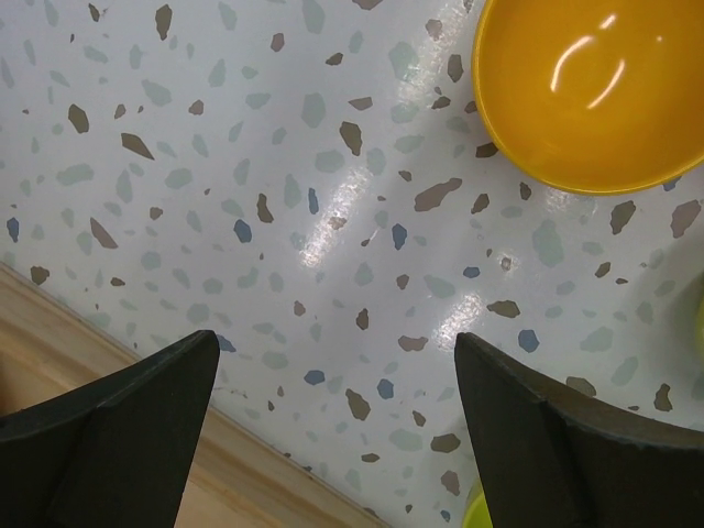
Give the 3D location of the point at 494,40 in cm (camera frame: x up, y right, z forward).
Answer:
(9.9, 5.9, 18.5)

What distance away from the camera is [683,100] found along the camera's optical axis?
7.39 inches

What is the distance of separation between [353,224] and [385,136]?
0.185ft

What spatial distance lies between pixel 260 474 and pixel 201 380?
0.700 feet

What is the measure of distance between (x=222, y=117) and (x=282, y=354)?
6.48 inches

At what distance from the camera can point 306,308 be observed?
11.54 inches

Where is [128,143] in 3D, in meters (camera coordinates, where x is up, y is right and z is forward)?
(0.083, -0.155, 0.284)

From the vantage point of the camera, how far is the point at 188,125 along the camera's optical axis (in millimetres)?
272

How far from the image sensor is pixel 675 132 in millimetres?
184

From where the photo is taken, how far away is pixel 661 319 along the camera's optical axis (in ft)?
0.81

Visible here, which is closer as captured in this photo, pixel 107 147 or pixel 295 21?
pixel 295 21

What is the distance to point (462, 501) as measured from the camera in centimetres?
31.3

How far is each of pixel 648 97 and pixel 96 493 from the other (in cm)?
25.2

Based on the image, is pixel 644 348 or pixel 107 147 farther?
pixel 107 147

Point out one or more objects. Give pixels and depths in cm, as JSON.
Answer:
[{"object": "orange-yellow bowl", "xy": [594, 88], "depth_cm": 20.7}]

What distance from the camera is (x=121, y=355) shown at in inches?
12.92

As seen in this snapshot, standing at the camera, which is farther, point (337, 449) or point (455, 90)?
point (337, 449)

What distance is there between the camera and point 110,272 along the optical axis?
0.32 m
